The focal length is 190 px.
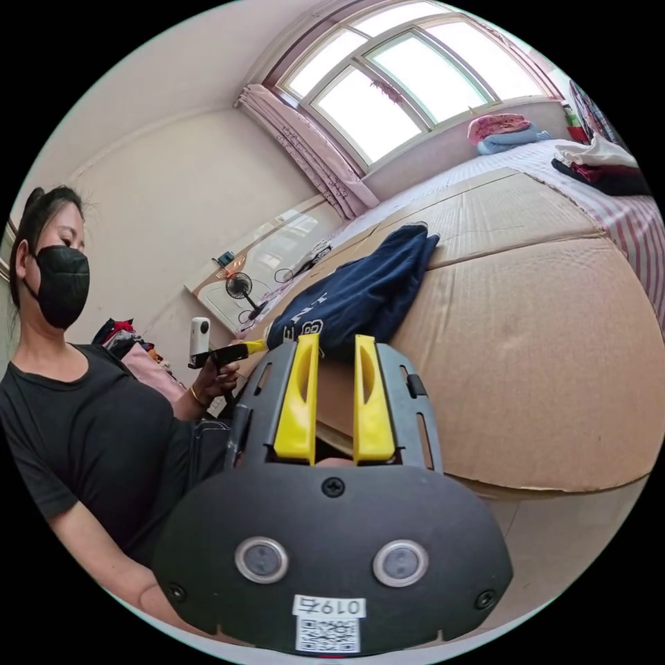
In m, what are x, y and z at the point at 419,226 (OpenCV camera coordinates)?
(0.171, -0.222, 0.331)

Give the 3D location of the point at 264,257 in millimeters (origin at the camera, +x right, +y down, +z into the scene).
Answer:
(-725, -836, 1864)

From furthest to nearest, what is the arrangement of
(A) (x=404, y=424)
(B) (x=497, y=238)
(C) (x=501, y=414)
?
(B) (x=497, y=238) → (C) (x=501, y=414) → (A) (x=404, y=424)

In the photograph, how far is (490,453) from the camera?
0.324 ft

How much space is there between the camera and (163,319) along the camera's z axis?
4.446 ft

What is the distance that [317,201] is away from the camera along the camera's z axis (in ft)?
7.858

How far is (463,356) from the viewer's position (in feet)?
0.547

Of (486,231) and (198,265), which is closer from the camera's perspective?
(486,231)

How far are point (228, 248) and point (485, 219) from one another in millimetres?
2091

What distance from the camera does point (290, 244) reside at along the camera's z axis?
208.3 cm

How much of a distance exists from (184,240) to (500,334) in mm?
2344

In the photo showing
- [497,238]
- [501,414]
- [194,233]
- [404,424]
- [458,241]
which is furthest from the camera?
[194,233]

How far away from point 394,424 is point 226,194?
2.698m

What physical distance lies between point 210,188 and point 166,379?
6.946ft

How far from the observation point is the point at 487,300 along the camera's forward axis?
0.183 meters

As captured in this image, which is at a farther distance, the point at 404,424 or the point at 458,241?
the point at 458,241

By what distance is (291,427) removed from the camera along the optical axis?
0.066 m

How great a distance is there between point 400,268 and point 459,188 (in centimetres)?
70.8

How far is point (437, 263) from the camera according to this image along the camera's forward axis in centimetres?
30.2

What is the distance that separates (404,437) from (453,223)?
0.513 metres

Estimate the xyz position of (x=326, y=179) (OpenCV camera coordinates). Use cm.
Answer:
(-10.8, -224.3, 222.9)

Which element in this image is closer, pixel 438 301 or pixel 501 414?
pixel 501 414

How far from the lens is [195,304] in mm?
1535
